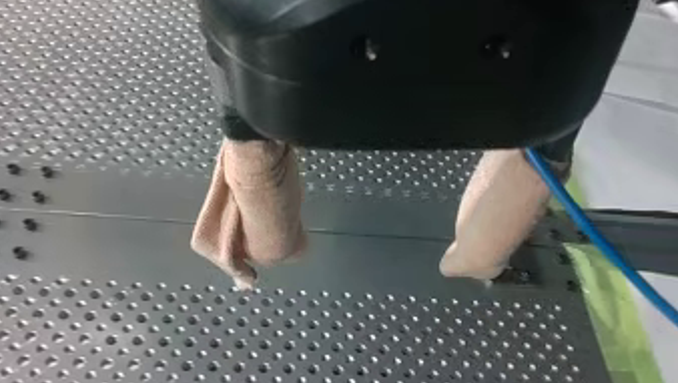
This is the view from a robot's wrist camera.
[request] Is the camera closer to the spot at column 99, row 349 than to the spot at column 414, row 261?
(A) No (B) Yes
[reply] B
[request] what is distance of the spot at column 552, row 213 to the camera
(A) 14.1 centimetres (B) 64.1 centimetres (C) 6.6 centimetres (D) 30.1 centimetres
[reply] B
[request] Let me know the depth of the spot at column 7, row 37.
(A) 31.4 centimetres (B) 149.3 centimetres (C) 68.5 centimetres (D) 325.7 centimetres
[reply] C
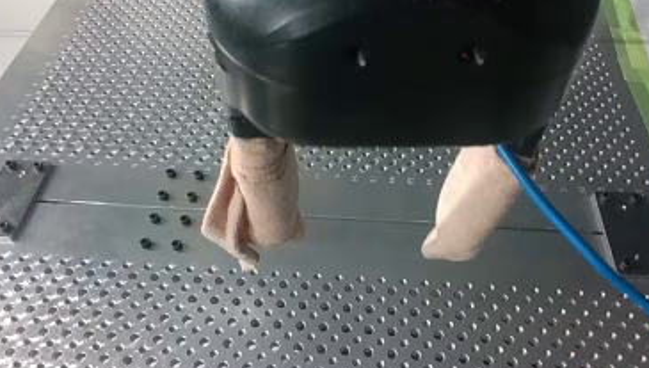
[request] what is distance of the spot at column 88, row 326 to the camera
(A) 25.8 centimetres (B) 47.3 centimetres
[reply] B
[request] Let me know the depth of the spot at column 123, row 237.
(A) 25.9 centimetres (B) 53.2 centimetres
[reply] B
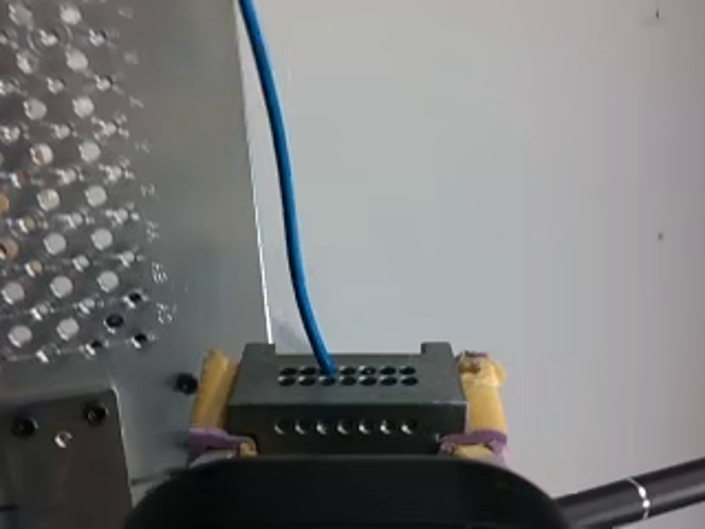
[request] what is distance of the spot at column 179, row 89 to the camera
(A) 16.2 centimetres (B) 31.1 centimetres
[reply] B
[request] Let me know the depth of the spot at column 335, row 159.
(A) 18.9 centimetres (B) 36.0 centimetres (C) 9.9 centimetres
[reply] B
